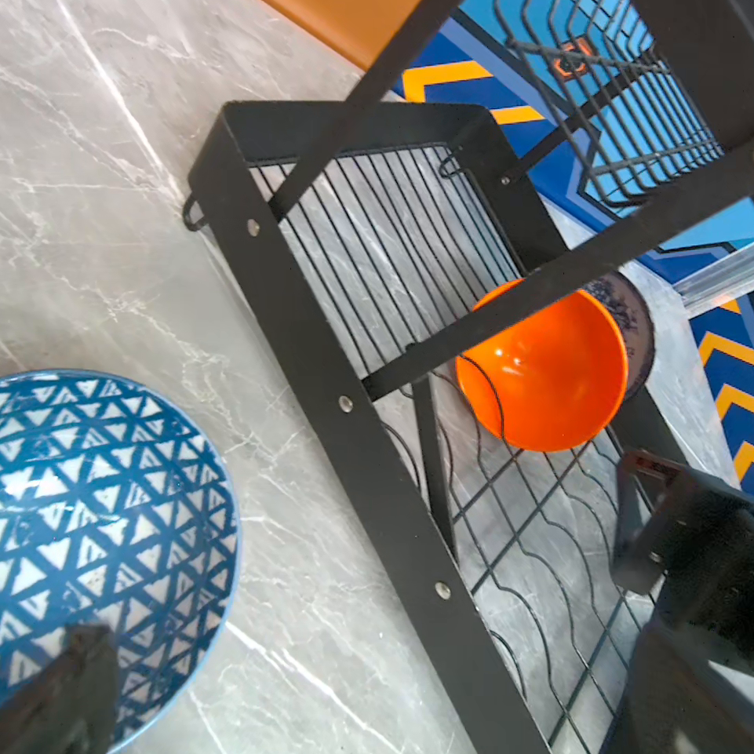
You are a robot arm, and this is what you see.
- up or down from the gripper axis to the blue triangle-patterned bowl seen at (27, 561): down
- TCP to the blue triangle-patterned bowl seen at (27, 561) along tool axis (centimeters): 9.1
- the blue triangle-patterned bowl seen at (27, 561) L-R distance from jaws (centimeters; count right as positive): -13.5
